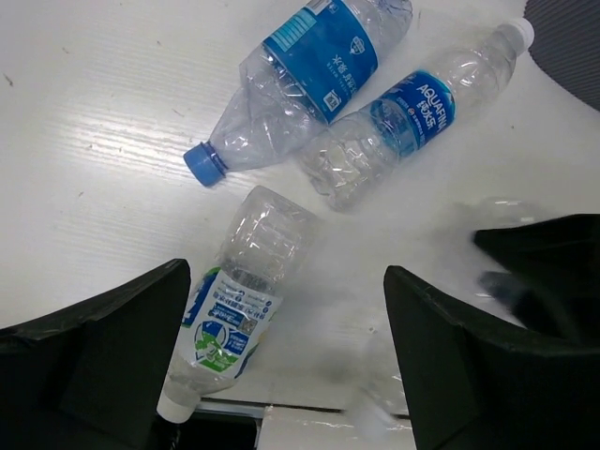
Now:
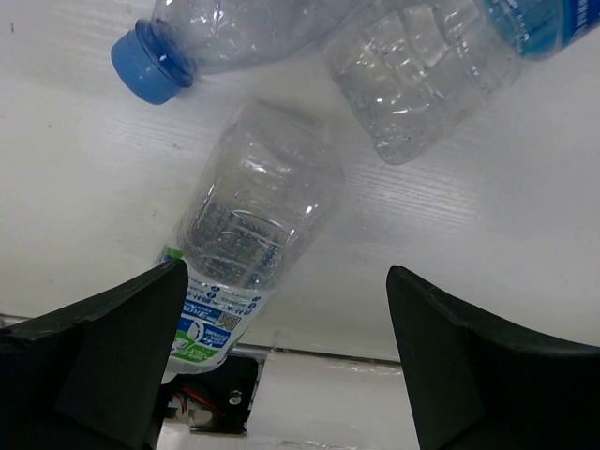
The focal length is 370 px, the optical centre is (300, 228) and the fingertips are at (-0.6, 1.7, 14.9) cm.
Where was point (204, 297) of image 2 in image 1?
[233, 301]
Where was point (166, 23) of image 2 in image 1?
[213, 144]
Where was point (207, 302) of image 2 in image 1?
[234, 306]
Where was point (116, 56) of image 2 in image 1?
[187, 155]
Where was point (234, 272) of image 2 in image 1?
[254, 280]
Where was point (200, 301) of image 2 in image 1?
[229, 305]
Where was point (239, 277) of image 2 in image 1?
[257, 284]
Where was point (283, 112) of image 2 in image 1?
[276, 193]
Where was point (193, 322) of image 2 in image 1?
[222, 326]
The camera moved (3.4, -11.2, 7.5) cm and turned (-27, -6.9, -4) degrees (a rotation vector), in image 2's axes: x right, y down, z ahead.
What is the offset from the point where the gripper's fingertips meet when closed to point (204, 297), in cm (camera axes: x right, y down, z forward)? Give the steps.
In image 1: (233, 301)
Lens distortion: small
With the camera's turn undone = (233, 301) rotated by (27, 6.9, 4) degrees = (279, 120)
Parallax in y = 120 - 297 = -177 px
Pixels from centre = 120 - 228 = -108 px
Depth = (focal length × move down - pixels from centre × move ahead) / parallax = (370 × (-11.2) - (-108) × 7.5) / (-177) = (-4144 - (-810)) / (-177) = -3334 / (-177) = 18.8 cm
Right of the camera = (x - centre x) × depth / focal length = (204 - 300) × 18.8 / 370 = -4.9 cm
Down from the camera = (y - centre y) × depth / focal length = (297 - 228) × 18.8 / 370 = 3.5 cm
From the fingertips = (right, down, depth) - fingertips = (-4.9, 3.5, 18.8) - (-0.6, 1.7, 14.9) = (-4.3, 1.8, 3.9) cm
Is that point where the fingertips would close? no
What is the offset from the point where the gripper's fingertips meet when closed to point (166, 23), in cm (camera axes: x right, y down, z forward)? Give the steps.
In image 1: (213, 144)
Lens distortion: small
With the camera's turn undone = (213, 144) rotated by (27, 6.9, 4) degrees = (258, -82)
Parallax in y = -82 - 23 = -105 px
Pixels from centre = -82 - 228 = -310 px
Depth = (focal length × move down - pixels from centre × move ahead) / parallax = (370 × (-11.2) - (-310) × 7.5) / (-105) = (-4144 - (-2325)) / (-105) = -1819 / (-105) = 17.3 cm
Right of the camera = (x - centre x) × depth / focal length = (166 - 300) × 17.3 / 370 = -6.3 cm
Down from the camera = (y - centre y) × depth / focal length = (23 - 228) × 17.3 / 370 = -9.6 cm
From the fingertips = (right, down, depth) - fingertips = (-6.3, -9.6, 17.3) - (-0.6, 1.7, 14.9) = (-5.7, -11.3, 2.4) cm
Is that point where the fingertips would close? no
